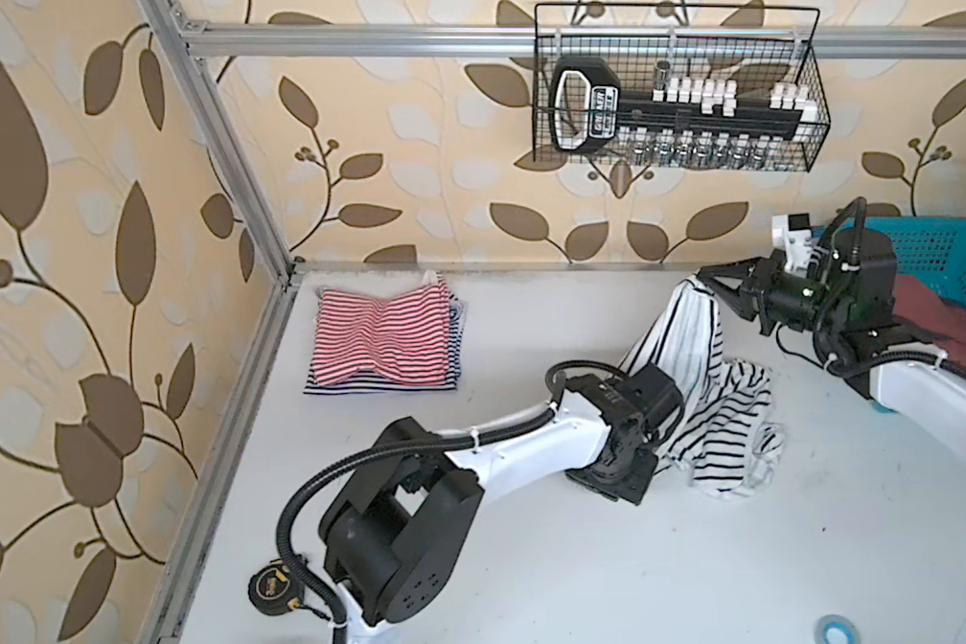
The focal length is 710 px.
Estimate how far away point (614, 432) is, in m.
0.66
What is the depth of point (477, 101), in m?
1.01
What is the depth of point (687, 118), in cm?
84.5
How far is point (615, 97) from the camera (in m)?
0.84
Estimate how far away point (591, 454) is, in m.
0.66
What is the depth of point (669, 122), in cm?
85.3
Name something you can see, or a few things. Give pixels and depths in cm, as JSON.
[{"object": "navy striped folded tank top", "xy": [458, 308], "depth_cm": 116.0}, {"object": "black tool in basket", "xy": [587, 106], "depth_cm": 85.0}, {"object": "blue tape roll", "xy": [836, 636], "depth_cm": 84.5}, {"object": "red striped folded tank top", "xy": [407, 339], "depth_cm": 109.8}]
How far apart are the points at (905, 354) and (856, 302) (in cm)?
8.1
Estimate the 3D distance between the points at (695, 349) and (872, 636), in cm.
40.4
